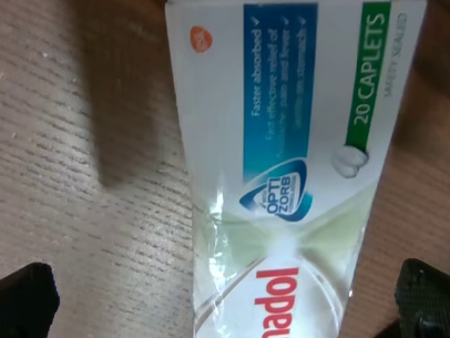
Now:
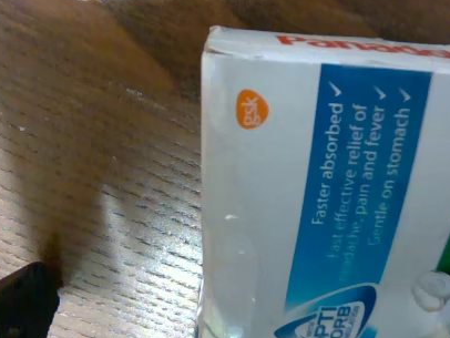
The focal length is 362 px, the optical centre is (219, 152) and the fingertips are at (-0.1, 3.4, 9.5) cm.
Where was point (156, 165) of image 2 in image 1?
[153, 86]
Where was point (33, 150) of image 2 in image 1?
[54, 73]
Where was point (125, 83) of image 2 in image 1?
[129, 19]
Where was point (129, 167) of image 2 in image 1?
[131, 88]
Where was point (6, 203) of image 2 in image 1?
[30, 118]
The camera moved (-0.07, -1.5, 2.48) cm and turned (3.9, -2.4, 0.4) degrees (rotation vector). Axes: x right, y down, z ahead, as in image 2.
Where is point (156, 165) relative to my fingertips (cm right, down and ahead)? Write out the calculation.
In image 1: (153, 86)
Lens distortion: small
With the camera's turn undone = (153, 86) rotated by (-3.9, 2.4, -0.4) degrees = (169, 112)
Parallax in y = 112 - 165 = -53 px
Pixels from centre = 112 - 152 = -40 px
Depth = (focal length · move down - pixels from centre · move ahead) / parallax = (362 · (-1.5) - (-40) · 2.48) / (-53) = (-543 - (-99.2)) / (-53) = -443.8 / (-53) = 8.4 cm
Right of the camera = (x - centre x) · depth / focal length = (156 - 219) · 8.4 / 362 = -1.5 cm
Down from the camera = (y - centre y) · depth / focal length = (165 - 152) · 8.4 / 362 = 0.3 cm
Offset = (right, down, depth) - fingertips = (-1.5, 0.3, 8.4) - (-0.1, 3.4, 9.5) = (-1.4, -3.1, -1.1) cm
Between the fingers? no
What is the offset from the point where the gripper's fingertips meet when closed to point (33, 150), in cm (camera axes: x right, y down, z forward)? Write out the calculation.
In image 1: (54, 73)
Lens distortion: small
With the camera's turn undone = (54, 73) rotated by (-3.9, 2.4, -0.4) degrees = (73, 101)
Parallax in y = 101 - 150 = -49 px
Pixels from centre = 101 - 152 = -51 px
Depth = (focal length · move down - pixels from centre · move ahead) / parallax = (362 · (-1.5) - (-51) · 2.48) / (-49) = (-543 - (-126.48)) / (-49) = -416.52 / (-49) = 8.5 cm
Right of the camera = (x - centre x) · depth / focal length = (33 - 219) · 8.5 / 362 = -4.4 cm
Down from the camera = (y - centre y) · depth / focal length = (150 - 152) · 8.5 / 362 = 0.0 cm
Offset = (right, down, depth) - fingertips = (-4.4, 0.0, 8.5) - (-0.1, 3.4, 9.5) = (-4.3, -3.4, -1.0) cm
Between the fingers? no
